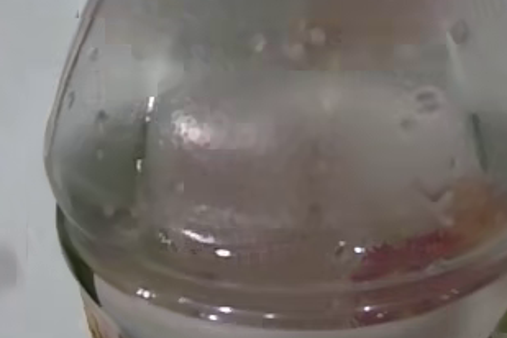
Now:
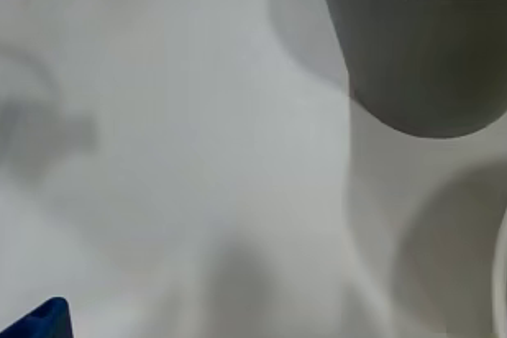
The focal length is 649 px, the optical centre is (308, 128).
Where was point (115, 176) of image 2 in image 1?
[48, 283]
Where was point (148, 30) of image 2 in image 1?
[37, 112]
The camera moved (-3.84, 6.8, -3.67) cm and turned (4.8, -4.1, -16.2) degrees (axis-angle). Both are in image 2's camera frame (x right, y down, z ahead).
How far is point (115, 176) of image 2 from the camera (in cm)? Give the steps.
In image 1: (48, 283)
Lens distortion: small
Without the rotation = (48, 283) rotated by (-4.8, 4.1, 16.2) degrees = (56, 263)
Shift in y = 263 - 176 = 87 px
Pixels from centre = 263 - 128 = 135 px
Depth = (focal length * move down - pixels from centre * move ahead) / shift = (649 * 6.8 - 135 * (-3.67)) / 87 = (4413.2 - (-495.45)) / 87 = 4908.65 / 87 = 56.4 cm
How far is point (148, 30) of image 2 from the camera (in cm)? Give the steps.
In image 1: (37, 112)
Lens distortion: small
Without the rotation = (37, 112) rotated by (-4.8, 4.1, 16.2) degrees = (97, 99)
Shift in y = 99 - 30 = 69 px
Pixels from centre = 99 - 128 = -29 px
Depth = (focal length * move down - pixels from centre * move ahead) / shift = (649 * 6.8 - (-29) * (-3.67)) / 69 = (4413.2 - 106.43) / 69 = 4306.77 / 69 = 62.4 cm
